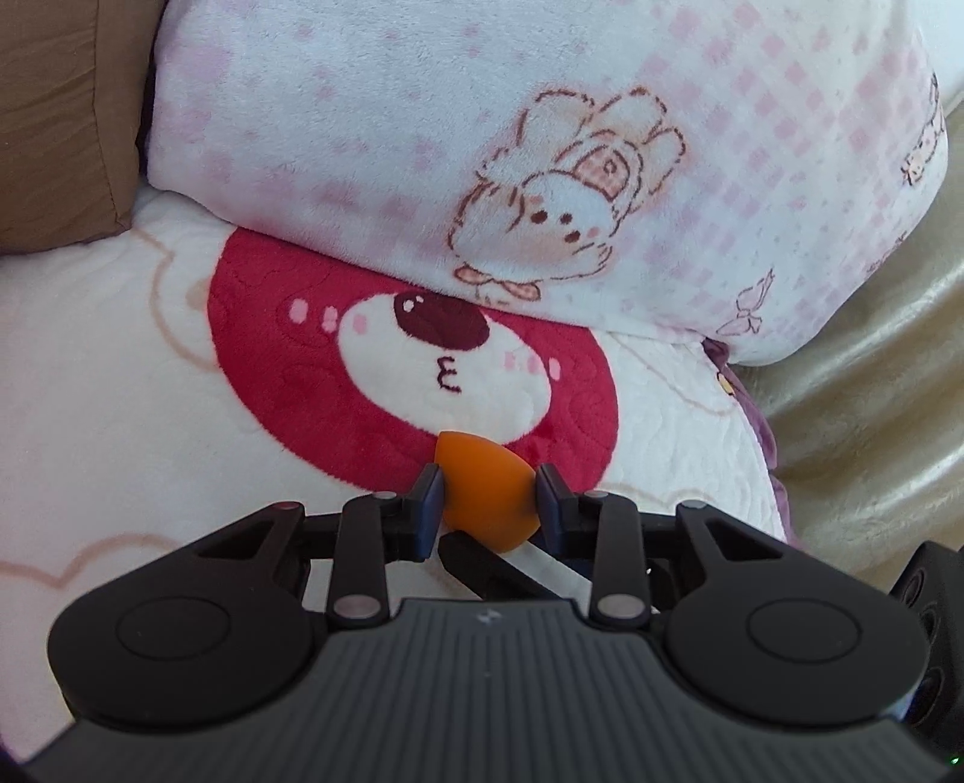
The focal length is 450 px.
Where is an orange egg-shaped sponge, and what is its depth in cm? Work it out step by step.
Pixel: (490, 485)
Edges: (482, 438), (491, 550)
Size in the image = √((491 − 482)² + (550 − 438)²) = 112 px
Physical size ≈ 4.2 cm
Depth = focal length × physical size / size in the image = 450 × 4.2 / 112 = 16.9 cm
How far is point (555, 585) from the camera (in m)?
0.18
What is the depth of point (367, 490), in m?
0.17
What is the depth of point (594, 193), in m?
0.20
